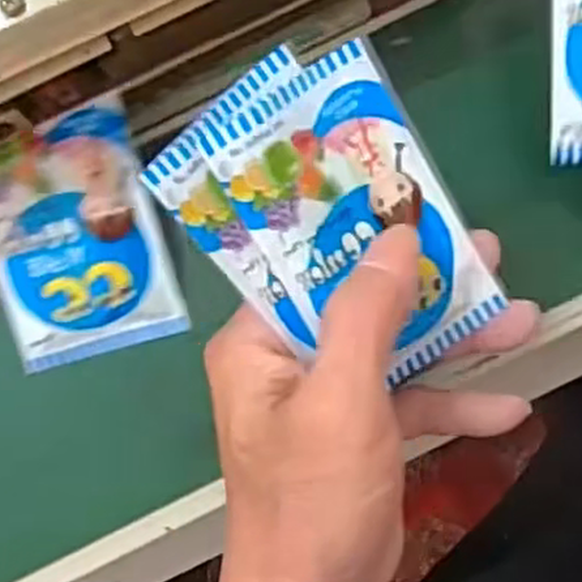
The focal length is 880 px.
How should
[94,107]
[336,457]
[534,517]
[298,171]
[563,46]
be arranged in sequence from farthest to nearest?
[534,517]
[94,107]
[563,46]
[298,171]
[336,457]

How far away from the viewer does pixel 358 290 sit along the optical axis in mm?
266

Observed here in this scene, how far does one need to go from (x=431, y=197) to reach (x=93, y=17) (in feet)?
0.419

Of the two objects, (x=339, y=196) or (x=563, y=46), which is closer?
(x=339, y=196)

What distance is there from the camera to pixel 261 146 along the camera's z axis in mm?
265

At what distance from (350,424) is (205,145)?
93mm

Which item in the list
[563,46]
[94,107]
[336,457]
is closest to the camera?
[336,457]

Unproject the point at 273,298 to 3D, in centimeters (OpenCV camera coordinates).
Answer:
(-0.5, 0.2, 27.9)

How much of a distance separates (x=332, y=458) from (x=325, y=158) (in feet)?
0.310

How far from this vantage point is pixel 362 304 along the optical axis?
0.263 m

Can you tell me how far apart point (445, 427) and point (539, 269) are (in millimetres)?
115

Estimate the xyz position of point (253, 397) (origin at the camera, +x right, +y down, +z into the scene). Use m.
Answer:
(-0.011, 0.033, 0.270)

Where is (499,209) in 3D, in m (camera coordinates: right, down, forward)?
(0.092, -0.036, 0.387)

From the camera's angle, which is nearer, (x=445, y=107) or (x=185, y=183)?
(x=185, y=183)

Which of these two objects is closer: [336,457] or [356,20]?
[336,457]

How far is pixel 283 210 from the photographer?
0.892ft

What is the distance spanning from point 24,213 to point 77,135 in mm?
37

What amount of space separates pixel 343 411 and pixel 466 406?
70 millimetres

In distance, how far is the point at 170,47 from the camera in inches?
13.22

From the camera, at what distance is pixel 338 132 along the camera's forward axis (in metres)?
0.284

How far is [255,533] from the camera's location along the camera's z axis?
26.5cm

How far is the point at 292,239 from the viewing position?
0.274 m

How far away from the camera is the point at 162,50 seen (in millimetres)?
335
